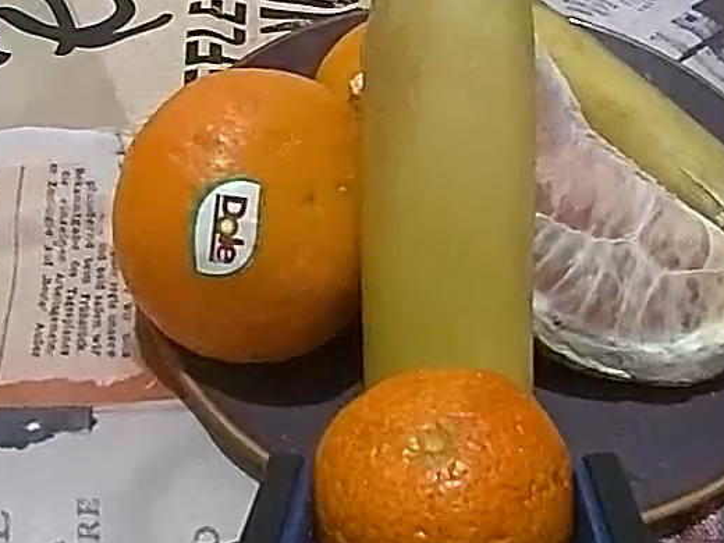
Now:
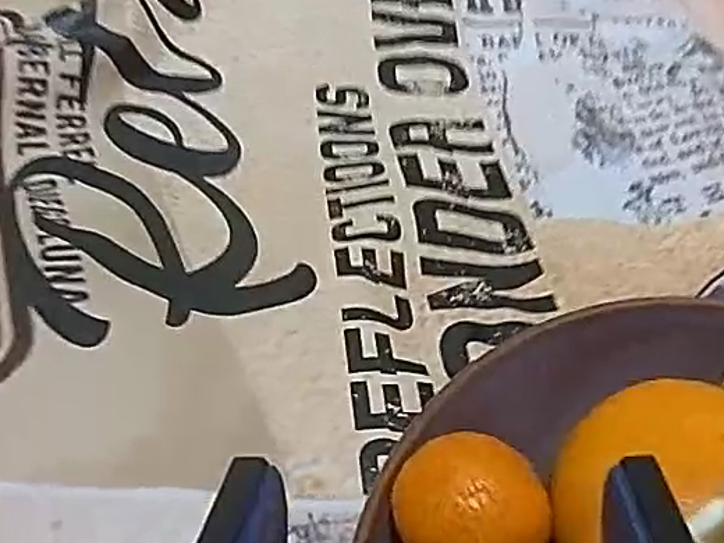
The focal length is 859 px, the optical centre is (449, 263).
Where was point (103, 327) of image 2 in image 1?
[6, 56]
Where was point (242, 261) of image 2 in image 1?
[121, 20]
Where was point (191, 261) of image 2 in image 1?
[81, 22]
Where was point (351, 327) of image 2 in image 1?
[192, 40]
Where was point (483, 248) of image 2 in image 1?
[316, 4]
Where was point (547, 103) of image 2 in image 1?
out of view
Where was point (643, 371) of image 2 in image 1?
hidden
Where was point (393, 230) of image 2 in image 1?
out of view
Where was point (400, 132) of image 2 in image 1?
out of view
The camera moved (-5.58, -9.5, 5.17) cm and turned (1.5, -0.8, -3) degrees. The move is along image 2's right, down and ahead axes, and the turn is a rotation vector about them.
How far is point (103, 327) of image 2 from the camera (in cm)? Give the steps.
Same point in image 1: (6, 56)
Lens distortion: too large to triangulate
Depth by eye ≈ 22.9 cm
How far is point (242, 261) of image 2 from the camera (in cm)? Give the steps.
Same point in image 1: (121, 20)
Lens distortion: too large to triangulate
Depth by eye ≈ 26.9 cm
